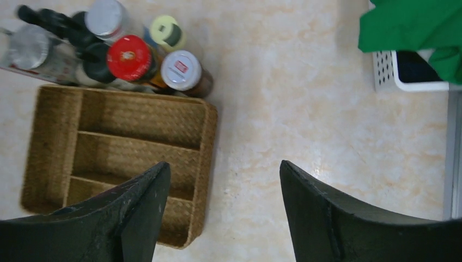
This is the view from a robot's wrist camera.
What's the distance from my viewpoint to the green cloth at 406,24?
30.4cm, roughly.
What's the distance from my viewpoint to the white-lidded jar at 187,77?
36.2cm, roughly.
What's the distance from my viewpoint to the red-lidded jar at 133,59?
33.5cm, roughly.
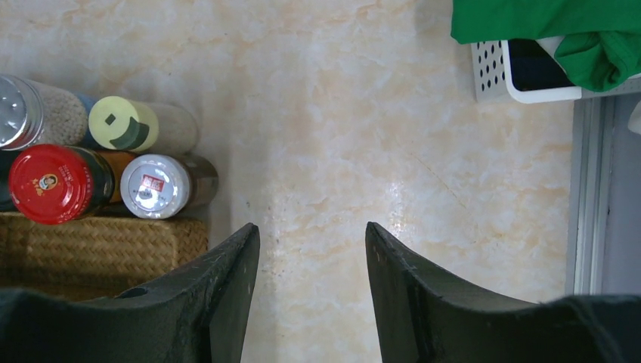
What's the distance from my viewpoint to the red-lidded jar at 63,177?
25.5cm, roughly.
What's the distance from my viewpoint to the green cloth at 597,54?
26.2cm, roughly.
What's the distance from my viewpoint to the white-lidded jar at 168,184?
29.6cm, roughly.
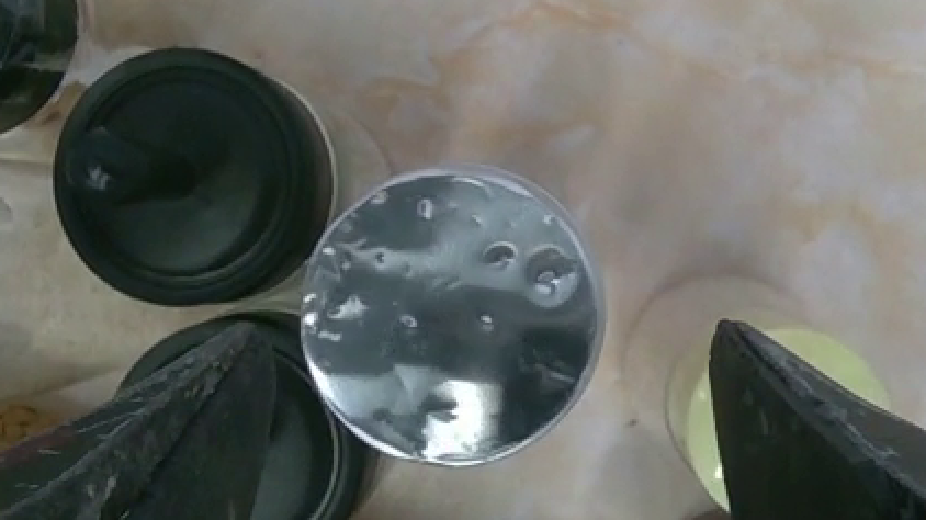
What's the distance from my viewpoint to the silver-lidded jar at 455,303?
17.6cm, roughly.
